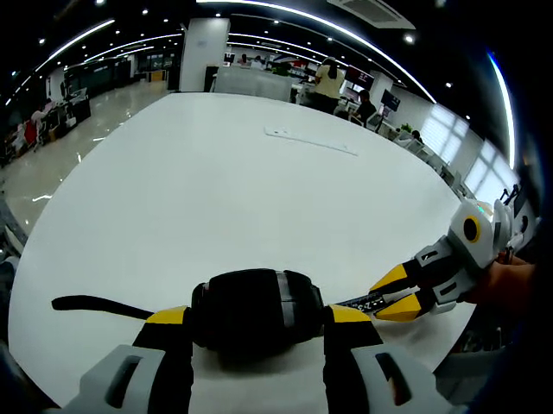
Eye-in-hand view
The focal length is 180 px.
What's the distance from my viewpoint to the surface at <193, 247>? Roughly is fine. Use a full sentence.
From the lens, the surface at <193, 247> is about 0.18 meters away.
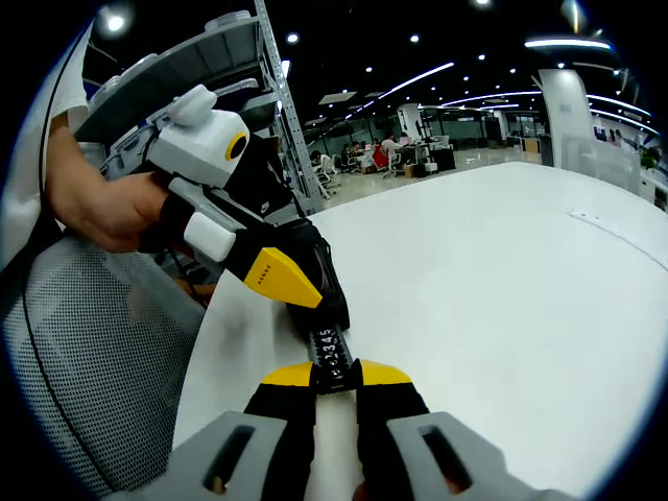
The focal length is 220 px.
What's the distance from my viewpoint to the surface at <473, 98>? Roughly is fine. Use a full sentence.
From the lens, the surface at <473, 98> is about 4.35 meters away.
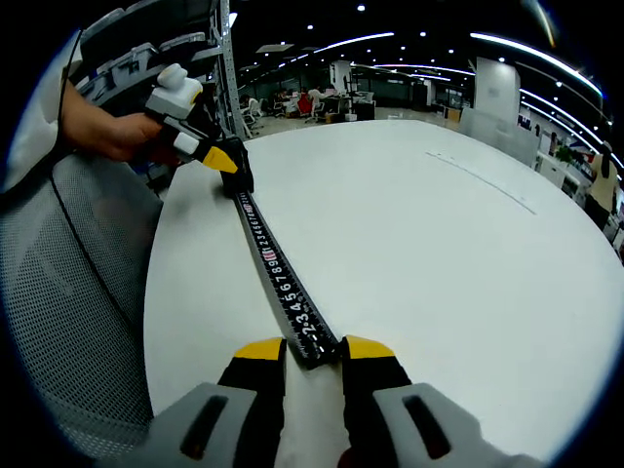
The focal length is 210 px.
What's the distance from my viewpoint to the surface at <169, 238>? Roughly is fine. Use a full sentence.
From the lens, the surface at <169, 238> is about 0.23 meters away.
